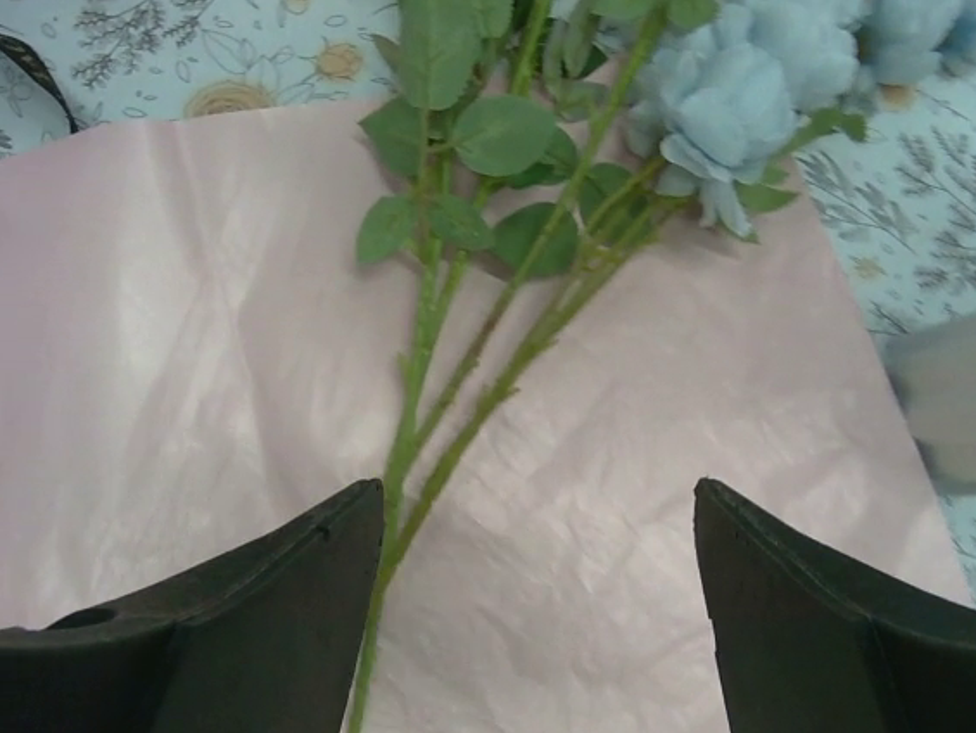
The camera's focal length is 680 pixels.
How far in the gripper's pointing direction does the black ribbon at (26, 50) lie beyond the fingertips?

Around 20.8 cm to go.

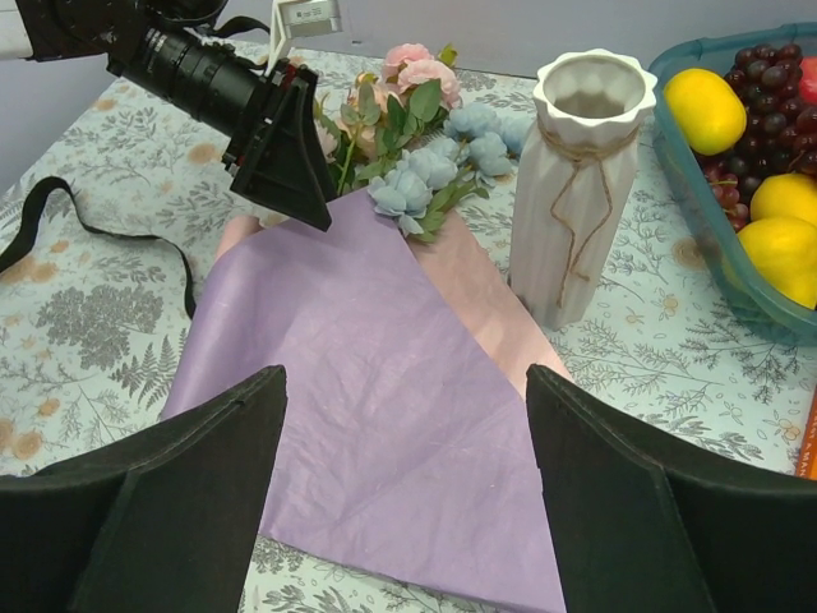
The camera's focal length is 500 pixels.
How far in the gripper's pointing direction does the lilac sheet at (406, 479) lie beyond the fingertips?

Around 8.4 cm to go.

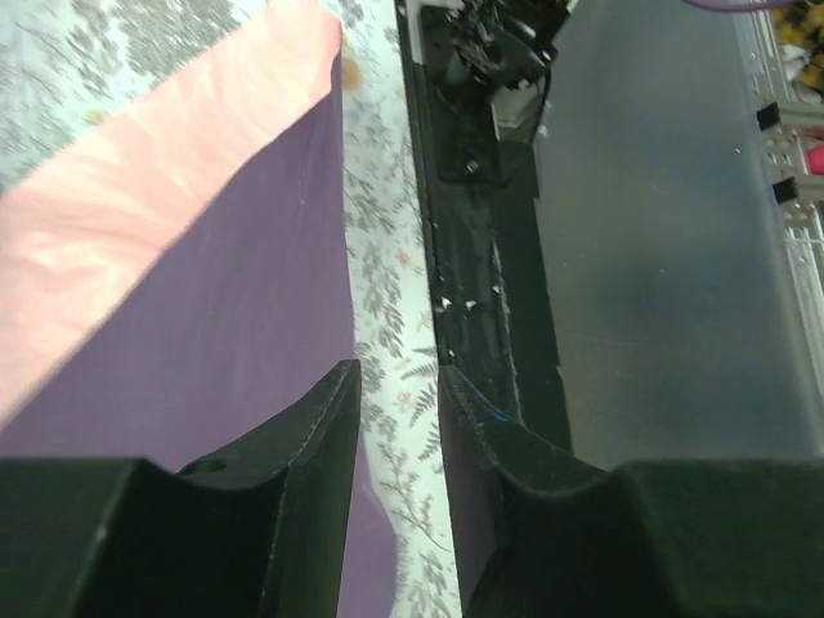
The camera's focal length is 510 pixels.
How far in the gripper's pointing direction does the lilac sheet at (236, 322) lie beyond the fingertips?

Around 17.3 cm to go.

